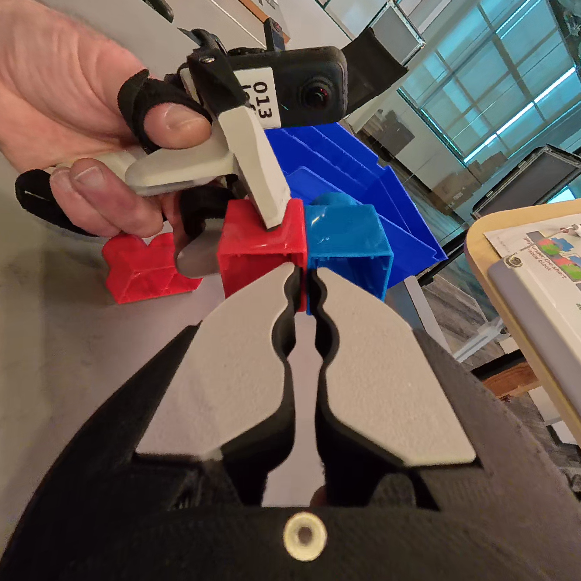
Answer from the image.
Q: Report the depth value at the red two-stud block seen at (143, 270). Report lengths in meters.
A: 0.220 meters
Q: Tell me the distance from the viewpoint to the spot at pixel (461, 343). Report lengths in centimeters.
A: 302.5 centimeters
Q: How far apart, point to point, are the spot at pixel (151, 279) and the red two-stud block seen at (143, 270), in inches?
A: 1.0 inches
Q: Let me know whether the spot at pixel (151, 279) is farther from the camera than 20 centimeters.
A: yes
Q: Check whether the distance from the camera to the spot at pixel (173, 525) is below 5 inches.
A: yes
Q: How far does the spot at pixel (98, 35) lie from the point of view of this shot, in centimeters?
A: 16.6 centimeters
